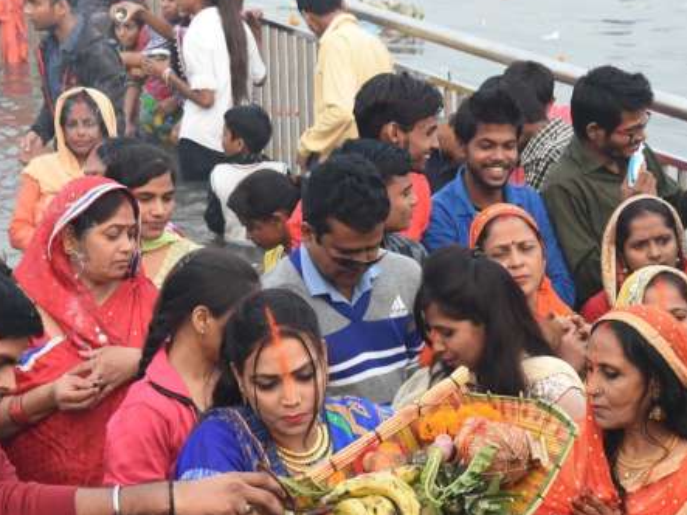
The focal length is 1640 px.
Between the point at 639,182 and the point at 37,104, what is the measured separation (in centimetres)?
731

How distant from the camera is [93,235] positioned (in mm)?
5229

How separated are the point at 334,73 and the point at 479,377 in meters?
3.98

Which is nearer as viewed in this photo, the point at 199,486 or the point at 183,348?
the point at 199,486

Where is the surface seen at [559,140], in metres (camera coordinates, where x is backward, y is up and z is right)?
(-7.27, 0.52, 0.96)

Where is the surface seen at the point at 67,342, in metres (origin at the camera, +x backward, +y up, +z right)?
(-5.22, -0.27, -0.87)

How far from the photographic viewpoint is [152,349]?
4.72 m

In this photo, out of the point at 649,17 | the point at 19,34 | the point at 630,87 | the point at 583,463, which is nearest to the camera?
the point at 583,463

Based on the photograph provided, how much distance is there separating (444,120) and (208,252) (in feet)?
11.4

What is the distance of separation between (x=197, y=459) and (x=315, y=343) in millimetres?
389

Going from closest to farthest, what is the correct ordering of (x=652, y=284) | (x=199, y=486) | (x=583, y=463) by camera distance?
(x=199, y=486), (x=583, y=463), (x=652, y=284)

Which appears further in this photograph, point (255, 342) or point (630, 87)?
point (630, 87)

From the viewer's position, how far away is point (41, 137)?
8.68 m

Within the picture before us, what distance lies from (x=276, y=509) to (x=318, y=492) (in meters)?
0.12

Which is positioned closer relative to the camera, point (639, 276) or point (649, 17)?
point (639, 276)

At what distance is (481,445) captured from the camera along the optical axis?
3.60 m

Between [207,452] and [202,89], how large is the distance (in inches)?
226

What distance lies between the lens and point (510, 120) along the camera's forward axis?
21.0 ft

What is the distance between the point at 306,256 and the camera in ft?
17.4

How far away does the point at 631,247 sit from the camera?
5.66 metres

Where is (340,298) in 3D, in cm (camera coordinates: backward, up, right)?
(-519, -13, -1)

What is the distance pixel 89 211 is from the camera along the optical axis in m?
5.23

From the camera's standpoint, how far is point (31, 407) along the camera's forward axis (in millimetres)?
4967
